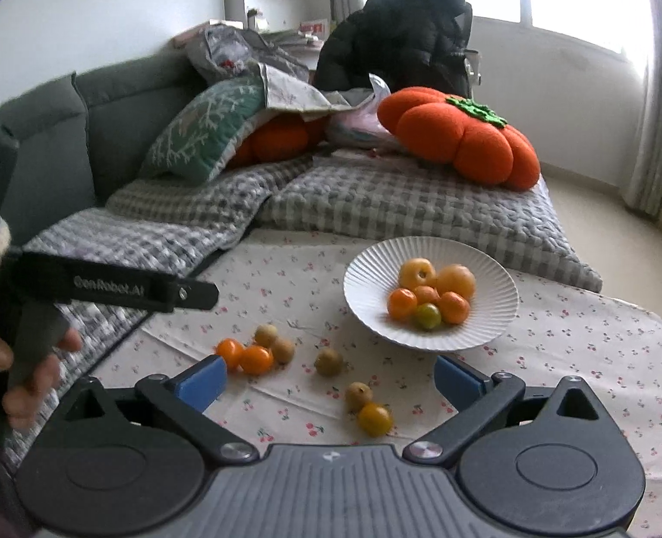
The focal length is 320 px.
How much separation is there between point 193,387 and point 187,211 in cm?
58.0

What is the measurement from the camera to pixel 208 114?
60.6 cm

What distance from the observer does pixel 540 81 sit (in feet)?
5.198

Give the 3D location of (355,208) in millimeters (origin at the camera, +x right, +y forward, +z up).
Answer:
(41, 533, 102)

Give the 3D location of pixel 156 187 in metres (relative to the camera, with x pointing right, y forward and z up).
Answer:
(-0.437, 0.706, 0.210)

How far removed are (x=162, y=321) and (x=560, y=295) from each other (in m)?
0.583

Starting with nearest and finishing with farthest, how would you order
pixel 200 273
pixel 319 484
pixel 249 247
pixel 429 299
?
pixel 319 484, pixel 429 299, pixel 200 273, pixel 249 247

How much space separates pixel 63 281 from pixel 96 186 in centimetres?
86.3

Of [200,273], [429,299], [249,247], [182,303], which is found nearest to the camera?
[182,303]

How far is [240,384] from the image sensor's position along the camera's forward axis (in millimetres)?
320

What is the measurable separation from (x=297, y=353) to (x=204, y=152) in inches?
18.40

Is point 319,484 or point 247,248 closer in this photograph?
point 319,484

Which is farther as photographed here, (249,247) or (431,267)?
(249,247)

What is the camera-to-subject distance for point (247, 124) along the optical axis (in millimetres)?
631

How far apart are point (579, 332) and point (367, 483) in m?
0.444

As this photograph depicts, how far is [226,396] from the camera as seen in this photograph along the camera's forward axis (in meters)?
0.309

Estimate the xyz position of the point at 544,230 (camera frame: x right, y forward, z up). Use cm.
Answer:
(34.9, 43.9, 6.6)

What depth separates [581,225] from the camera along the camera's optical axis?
1342mm

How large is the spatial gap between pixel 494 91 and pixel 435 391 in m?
2.325

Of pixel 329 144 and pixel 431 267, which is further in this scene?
pixel 329 144

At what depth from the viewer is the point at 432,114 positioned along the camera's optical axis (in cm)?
52.1

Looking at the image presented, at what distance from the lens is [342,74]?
3.593 feet

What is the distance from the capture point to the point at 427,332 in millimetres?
336
